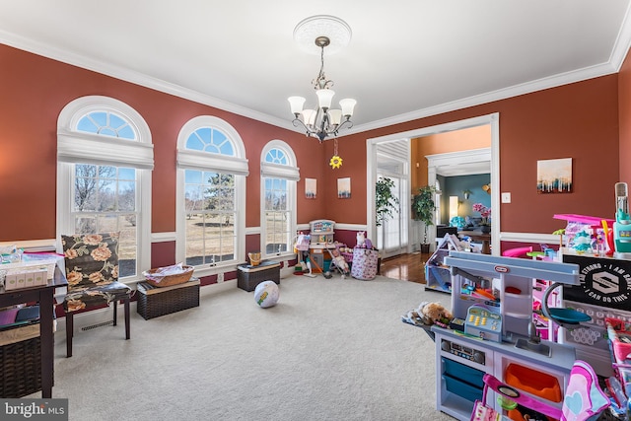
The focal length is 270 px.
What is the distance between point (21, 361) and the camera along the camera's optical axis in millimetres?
1833

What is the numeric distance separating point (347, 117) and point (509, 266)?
184 cm

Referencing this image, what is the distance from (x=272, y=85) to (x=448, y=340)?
3.36m

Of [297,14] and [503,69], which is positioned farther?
[503,69]

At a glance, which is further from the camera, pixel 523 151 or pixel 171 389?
pixel 523 151

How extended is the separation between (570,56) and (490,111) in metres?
0.99

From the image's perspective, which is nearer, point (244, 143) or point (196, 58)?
point (196, 58)

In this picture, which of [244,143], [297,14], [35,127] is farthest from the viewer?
[244,143]

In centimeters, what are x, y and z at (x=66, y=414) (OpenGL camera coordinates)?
(-152, -124, -164)

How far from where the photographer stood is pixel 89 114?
119 inches

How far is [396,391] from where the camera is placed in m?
1.85

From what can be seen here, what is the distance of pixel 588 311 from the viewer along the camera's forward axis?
4.48 ft

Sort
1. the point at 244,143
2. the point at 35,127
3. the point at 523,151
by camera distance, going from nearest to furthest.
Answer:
the point at 35,127, the point at 523,151, the point at 244,143

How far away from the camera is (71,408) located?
1692 mm

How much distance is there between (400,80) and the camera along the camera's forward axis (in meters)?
3.37

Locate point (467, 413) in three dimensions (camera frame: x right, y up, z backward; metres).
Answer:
(0.90, -1.20, -1.58)

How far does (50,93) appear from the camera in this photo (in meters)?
2.74

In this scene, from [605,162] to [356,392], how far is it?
3715 millimetres

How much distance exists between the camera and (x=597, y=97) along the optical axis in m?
3.08

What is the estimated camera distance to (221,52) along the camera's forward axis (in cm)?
279

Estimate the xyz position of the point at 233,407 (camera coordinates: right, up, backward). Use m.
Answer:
(-0.52, -1.26, -1.71)

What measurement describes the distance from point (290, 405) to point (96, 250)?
2454 mm

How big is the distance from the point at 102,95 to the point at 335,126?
2686 millimetres
